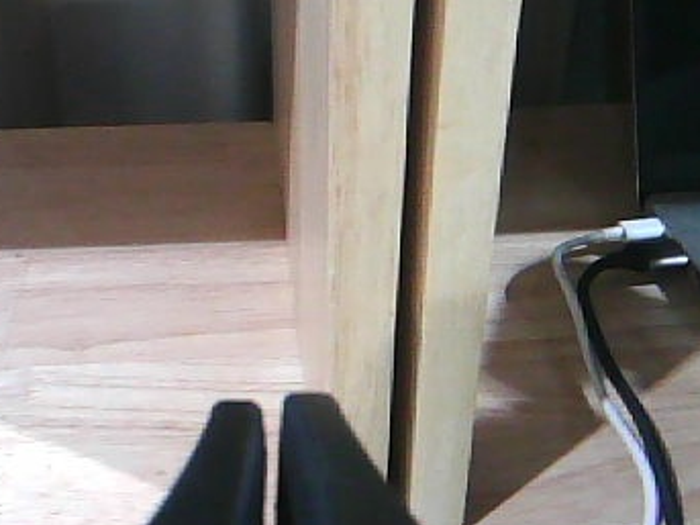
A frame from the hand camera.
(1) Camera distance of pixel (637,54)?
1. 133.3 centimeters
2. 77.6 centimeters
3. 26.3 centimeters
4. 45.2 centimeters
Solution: 4.
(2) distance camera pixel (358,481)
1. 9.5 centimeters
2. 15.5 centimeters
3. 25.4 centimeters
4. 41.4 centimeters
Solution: 1.
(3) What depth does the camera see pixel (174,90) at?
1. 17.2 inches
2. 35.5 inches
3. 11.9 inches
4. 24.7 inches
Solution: 4.
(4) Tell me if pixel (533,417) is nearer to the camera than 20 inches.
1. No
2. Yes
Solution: 2.
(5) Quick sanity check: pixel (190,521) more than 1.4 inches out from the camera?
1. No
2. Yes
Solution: 2.
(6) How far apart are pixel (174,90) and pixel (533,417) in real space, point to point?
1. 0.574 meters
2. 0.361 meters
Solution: 2.
